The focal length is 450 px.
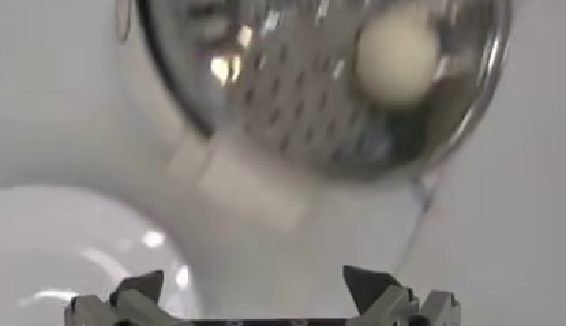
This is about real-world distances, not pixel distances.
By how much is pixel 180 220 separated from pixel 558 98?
506 mm

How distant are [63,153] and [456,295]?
47.2 centimetres

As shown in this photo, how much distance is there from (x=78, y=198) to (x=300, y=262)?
0.889ft

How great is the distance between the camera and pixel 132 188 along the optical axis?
0.445 metres

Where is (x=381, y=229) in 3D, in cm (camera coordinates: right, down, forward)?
(12.7, 8.8, 60.6)

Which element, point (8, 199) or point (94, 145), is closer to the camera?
point (8, 199)

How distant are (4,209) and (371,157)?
1.038 feet

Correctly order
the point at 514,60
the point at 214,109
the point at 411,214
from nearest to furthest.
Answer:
the point at 214,109, the point at 411,214, the point at 514,60

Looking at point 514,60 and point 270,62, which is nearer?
point 270,62

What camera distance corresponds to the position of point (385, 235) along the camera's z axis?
609mm

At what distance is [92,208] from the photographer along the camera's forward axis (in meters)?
0.402

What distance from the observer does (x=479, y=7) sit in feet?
1.351

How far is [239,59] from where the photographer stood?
0.346 metres

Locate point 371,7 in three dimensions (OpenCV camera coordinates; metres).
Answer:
(0.077, -0.136, 0.408)

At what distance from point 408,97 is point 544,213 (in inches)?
10.56

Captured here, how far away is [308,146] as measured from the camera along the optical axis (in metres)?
0.381

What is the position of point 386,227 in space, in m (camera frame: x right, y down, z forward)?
(0.135, 0.085, 0.610)

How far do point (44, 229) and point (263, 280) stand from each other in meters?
0.246

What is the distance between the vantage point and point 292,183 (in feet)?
1.002

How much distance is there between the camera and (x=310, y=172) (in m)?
0.307

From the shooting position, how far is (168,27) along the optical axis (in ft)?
1.026

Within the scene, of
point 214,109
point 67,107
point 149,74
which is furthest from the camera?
point 67,107

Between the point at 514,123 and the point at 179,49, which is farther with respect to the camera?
the point at 514,123
